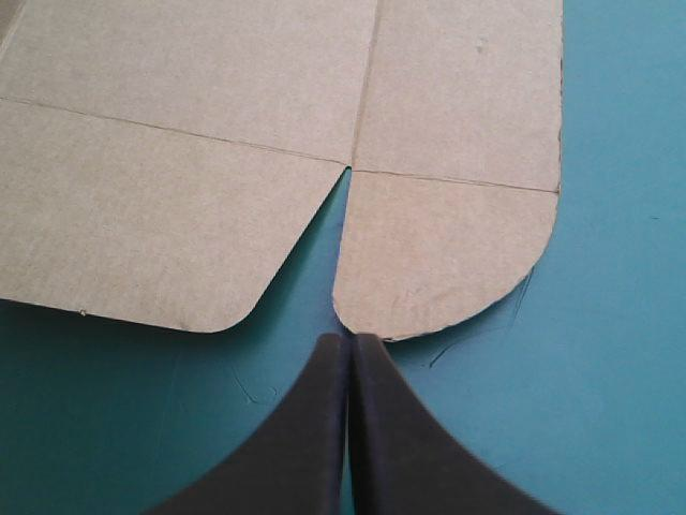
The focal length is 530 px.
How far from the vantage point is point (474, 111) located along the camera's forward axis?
0.850 feet

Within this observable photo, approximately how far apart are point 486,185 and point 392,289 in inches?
2.66

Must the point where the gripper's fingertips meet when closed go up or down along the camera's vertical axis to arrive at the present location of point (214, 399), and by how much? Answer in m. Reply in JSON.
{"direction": "down", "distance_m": 0.036}

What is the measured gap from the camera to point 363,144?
0.256 m

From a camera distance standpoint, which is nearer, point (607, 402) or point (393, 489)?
point (393, 489)

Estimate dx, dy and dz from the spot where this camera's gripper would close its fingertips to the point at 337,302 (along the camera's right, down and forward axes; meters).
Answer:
(-0.003, -0.003, 0.098)

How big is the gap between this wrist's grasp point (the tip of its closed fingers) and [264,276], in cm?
11.1

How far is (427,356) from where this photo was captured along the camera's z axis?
0.710 feet

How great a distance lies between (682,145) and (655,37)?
0.064 meters

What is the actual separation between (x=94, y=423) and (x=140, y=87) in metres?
0.163

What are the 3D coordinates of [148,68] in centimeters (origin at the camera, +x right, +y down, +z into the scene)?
(-10.2, -8.7, 28.1)

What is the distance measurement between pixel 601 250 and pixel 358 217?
105mm

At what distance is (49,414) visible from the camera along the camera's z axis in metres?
0.219

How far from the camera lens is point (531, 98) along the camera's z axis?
0.851 ft

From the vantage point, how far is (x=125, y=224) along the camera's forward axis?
240 mm

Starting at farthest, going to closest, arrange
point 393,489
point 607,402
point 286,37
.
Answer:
point 286,37
point 607,402
point 393,489

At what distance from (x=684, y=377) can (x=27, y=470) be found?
0.851ft

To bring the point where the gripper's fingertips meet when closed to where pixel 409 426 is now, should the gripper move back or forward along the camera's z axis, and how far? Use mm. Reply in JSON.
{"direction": "back", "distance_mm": 41}

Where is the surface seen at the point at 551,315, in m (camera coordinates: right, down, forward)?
(0.086, 0.034, 0.219)

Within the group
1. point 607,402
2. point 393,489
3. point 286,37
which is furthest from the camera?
point 286,37

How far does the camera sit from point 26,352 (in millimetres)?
229

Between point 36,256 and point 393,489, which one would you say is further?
point 36,256

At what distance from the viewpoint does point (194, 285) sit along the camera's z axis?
0.736 feet

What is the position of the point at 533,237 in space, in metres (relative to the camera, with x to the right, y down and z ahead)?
(0.083, 0.002, 0.230)

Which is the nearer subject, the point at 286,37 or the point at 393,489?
the point at 393,489

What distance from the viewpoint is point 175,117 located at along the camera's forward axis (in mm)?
268

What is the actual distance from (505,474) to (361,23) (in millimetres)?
225
